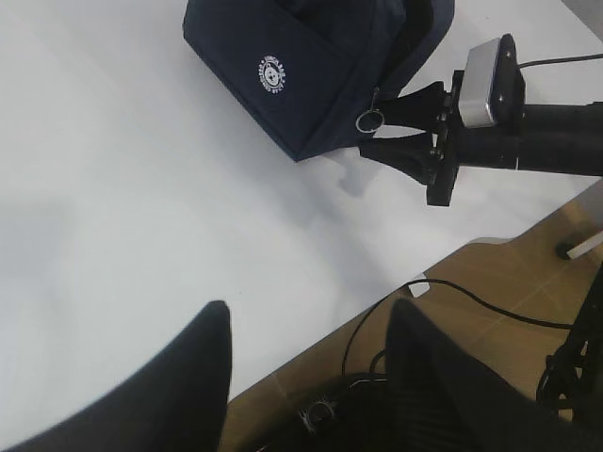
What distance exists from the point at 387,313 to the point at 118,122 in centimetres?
92.3

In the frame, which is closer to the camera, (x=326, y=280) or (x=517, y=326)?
(x=326, y=280)

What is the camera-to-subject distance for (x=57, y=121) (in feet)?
1.496

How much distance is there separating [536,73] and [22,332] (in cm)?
68.2

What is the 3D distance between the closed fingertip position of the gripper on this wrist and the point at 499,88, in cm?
26.0

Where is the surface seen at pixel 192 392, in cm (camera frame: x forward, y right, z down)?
(8.4, -2.0, 3.3)

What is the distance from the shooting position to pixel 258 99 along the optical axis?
0.469 m

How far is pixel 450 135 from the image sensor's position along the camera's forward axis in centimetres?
35.2

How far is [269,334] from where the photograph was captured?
417 mm

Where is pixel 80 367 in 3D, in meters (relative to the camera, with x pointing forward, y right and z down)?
(0.372, -0.176, 0.125)

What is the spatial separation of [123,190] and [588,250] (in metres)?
1.428

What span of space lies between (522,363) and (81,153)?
1209mm

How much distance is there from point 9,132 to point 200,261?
8.56 inches

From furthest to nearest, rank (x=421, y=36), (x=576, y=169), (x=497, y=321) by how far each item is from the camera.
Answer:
1. (x=497, y=321)
2. (x=421, y=36)
3. (x=576, y=169)

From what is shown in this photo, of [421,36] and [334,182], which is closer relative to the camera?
[421,36]

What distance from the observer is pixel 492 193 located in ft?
1.787

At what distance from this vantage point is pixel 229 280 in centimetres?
42.9

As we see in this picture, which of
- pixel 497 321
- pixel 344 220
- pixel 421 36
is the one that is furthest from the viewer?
pixel 497 321

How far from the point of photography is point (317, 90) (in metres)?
0.415

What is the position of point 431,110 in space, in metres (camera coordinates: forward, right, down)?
(0.373, 0.104, -0.080)

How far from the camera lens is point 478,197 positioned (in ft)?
1.764

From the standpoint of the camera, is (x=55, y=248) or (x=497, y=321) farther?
(x=497, y=321)

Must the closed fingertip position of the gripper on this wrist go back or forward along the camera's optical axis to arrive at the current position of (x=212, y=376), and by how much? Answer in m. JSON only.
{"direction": "back", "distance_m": 0.023}

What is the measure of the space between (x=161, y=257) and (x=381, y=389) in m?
0.756

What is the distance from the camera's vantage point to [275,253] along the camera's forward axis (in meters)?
0.450

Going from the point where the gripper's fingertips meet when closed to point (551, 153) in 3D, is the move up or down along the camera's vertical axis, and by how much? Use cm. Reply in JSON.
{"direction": "up", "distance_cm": 7.1}

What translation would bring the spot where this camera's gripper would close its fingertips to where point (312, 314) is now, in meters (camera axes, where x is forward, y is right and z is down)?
(0.313, 0.007, 0.065)
